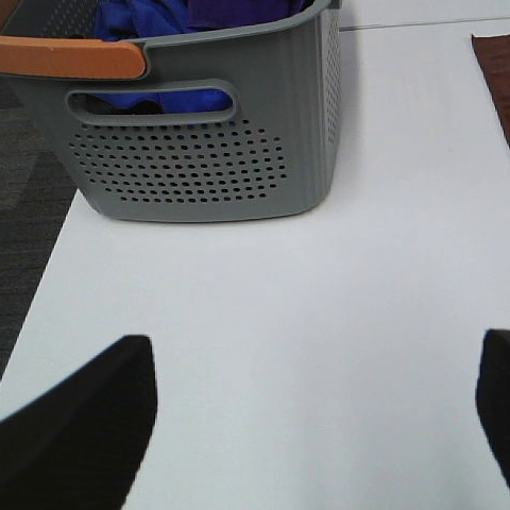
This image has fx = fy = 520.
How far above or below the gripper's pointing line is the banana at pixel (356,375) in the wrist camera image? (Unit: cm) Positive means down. no banana in view
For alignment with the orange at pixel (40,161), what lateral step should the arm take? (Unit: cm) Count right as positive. can't see any orange
